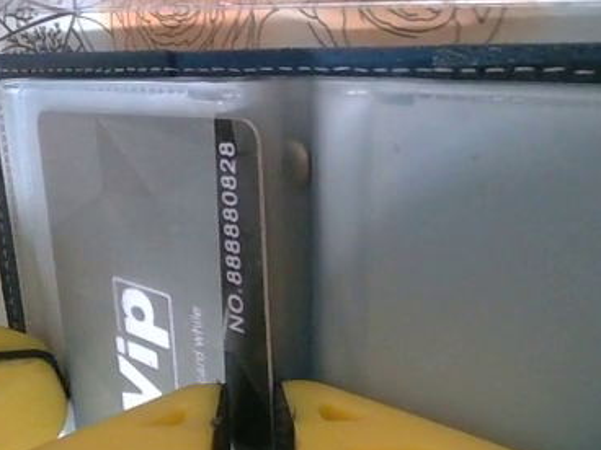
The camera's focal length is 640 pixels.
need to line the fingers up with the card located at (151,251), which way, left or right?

Looks like left.

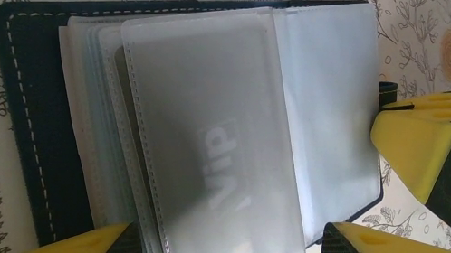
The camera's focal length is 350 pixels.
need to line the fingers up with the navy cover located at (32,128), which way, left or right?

Looks like left.

